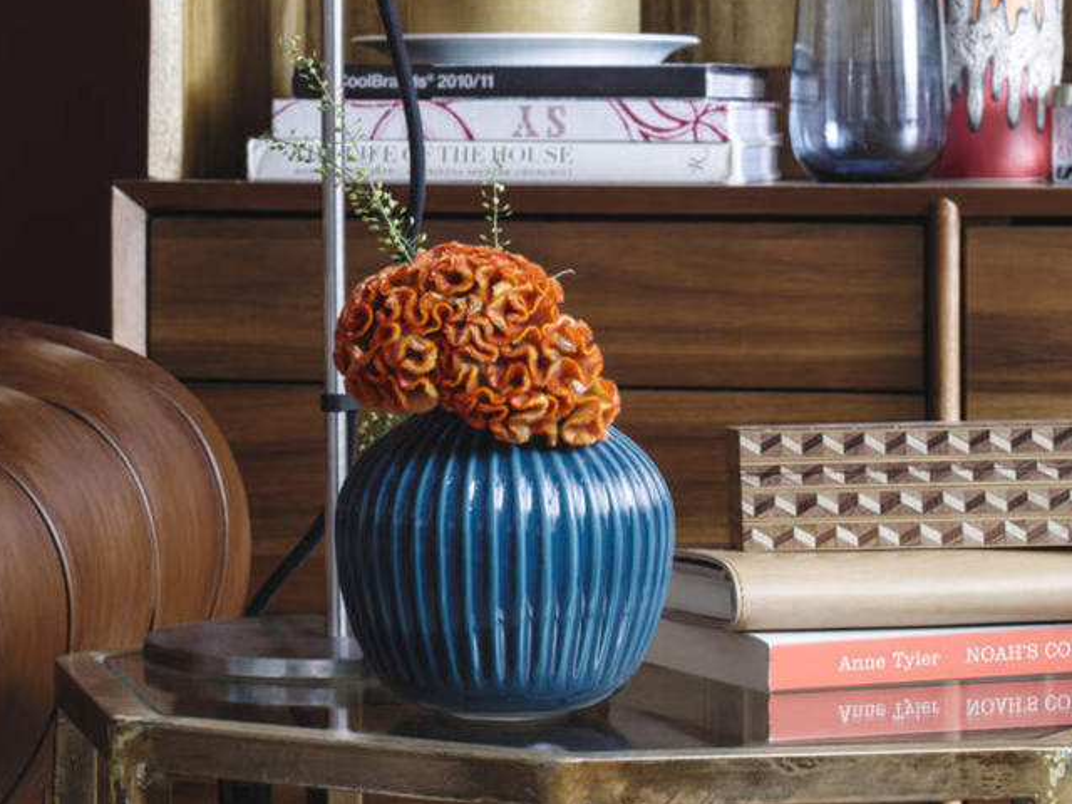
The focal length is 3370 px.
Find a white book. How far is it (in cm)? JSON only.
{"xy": [540, 161], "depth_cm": 199.9}
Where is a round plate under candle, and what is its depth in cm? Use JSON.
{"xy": [536, 51], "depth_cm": 203.9}
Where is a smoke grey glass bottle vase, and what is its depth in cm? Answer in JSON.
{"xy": [868, 10], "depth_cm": 201.8}
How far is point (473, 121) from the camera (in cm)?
200.6
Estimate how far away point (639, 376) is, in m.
1.958
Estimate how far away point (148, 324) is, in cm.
200.1
